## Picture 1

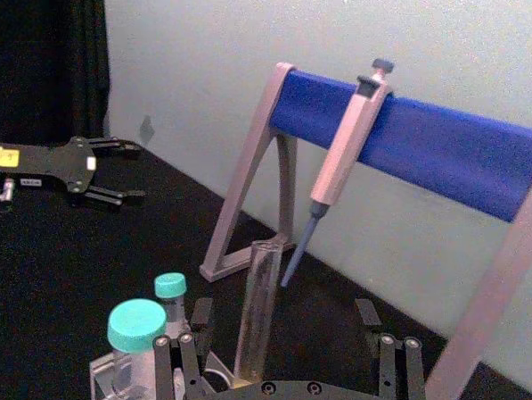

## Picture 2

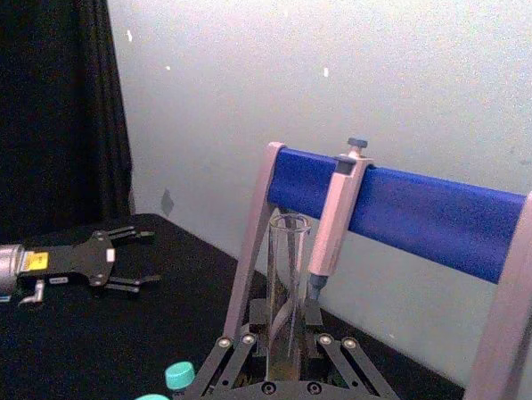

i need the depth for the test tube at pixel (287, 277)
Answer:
13.5 centimetres
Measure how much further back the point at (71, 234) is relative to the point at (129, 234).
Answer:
36.6 centimetres
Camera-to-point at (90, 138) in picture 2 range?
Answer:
98.1 centimetres
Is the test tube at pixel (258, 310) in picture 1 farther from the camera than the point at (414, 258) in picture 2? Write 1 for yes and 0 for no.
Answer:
0
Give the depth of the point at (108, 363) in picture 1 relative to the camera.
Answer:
23.5 centimetres
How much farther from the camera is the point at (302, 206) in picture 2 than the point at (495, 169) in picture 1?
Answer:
13.7 centimetres
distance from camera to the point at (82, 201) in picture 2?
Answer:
100.8 centimetres
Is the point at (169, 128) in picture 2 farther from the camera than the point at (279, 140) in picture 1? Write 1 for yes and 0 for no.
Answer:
1
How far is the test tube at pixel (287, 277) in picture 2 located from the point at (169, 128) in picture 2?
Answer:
75.7 centimetres
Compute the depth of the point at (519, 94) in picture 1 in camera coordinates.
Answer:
33.5 centimetres
